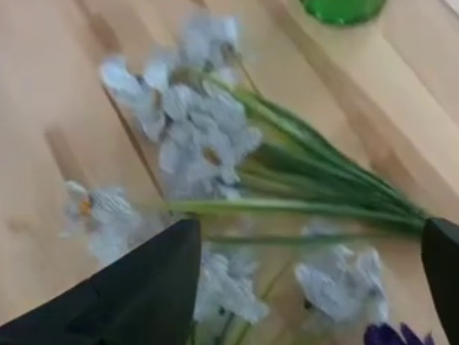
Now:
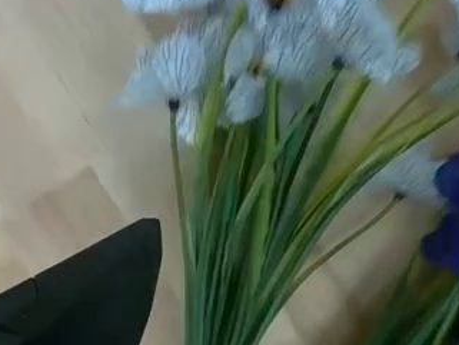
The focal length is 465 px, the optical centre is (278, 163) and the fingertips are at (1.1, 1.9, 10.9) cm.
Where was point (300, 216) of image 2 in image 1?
out of view
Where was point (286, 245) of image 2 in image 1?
out of view
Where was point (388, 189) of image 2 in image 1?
out of view
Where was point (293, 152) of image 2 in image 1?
out of view
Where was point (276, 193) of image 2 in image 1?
out of view
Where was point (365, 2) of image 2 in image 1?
[243, 274]
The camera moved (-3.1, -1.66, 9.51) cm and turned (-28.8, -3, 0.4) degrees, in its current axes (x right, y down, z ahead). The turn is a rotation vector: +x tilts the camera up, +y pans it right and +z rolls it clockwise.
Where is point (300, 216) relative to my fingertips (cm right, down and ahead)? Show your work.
Match in image 1: out of view, so can't triangulate
Depth ~ 15.3 cm
Right of the camera = (x - centre x) * depth / focal length = (300 - 278) * 15.3 / 465 = 0.7 cm
Down from the camera = (y - centre y) * depth / focal length = (216 - 163) * 15.3 / 465 = 1.7 cm
Offset = (right, down, depth) - fingertips = (0.7, 1.7, 15.3) - (1.1, 1.9, 10.9) = (-0.4, -0.2, 4.4) cm
Between the fingers? no
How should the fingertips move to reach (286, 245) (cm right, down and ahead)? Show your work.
Match in image 1: out of view, so can't triangulate
Depth ~ 15.3 cm
Right of the camera = (x - centre x) * depth / focal length = (286 - 278) * 15.3 / 465 = 0.3 cm
Down from the camera = (y - centre y) * depth / focal length = (245 - 163) * 15.3 / 465 = 2.7 cm
Offset = (right, down, depth) - fingertips = (0.3, 2.7, 15.3) - (1.1, 1.9, 10.9) = (-0.8, 0.8, 4.4) cm
Between the fingers? no
